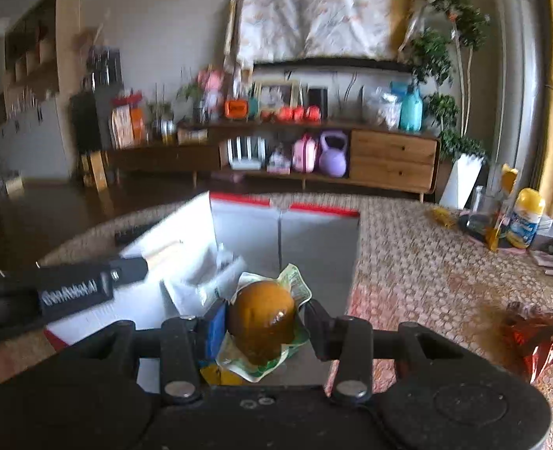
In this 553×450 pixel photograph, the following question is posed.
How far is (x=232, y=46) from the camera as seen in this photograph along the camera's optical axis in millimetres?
1654

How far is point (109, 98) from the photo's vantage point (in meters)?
2.054

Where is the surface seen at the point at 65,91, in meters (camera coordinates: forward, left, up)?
(2.121, 2.067, 1.350)

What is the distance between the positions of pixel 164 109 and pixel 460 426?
2.522 metres

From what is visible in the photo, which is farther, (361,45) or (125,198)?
(125,198)

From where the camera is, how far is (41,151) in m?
2.480

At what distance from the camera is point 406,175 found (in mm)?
1529

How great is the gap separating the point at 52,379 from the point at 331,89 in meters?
1.992

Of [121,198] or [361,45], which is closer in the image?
[361,45]

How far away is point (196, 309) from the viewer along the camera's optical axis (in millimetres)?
307

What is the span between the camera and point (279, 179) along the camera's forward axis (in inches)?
80.16

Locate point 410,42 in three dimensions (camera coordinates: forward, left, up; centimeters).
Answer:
(131.0, -76.5, 104.8)

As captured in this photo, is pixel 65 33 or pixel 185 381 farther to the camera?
pixel 65 33

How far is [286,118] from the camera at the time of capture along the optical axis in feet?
5.641

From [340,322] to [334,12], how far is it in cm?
184.1

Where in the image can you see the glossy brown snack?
[264, 317]

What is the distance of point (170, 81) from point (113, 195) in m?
1.010

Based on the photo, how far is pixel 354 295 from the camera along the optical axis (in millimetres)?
363
